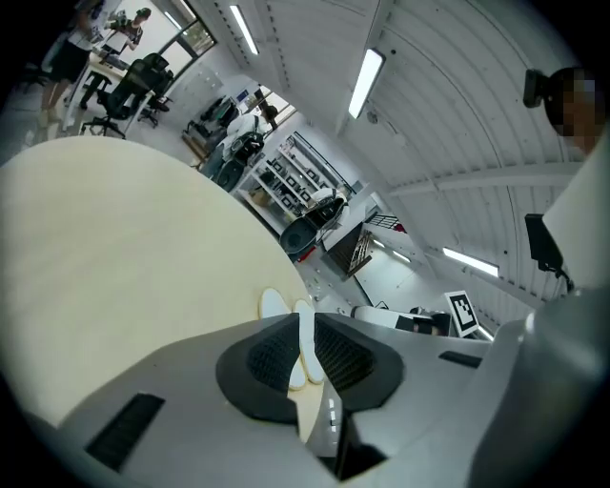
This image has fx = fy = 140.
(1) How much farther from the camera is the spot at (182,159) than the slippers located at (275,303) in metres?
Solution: About 1.75 m.
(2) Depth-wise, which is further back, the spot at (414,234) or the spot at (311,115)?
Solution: The spot at (414,234).
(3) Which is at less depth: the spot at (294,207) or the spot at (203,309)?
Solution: The spot at (203,309).
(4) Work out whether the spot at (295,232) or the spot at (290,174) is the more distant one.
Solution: The spot at (290,174).
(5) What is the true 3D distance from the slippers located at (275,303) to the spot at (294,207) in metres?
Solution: About 3.03 m.
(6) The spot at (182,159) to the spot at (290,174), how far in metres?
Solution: About 2.34 m.
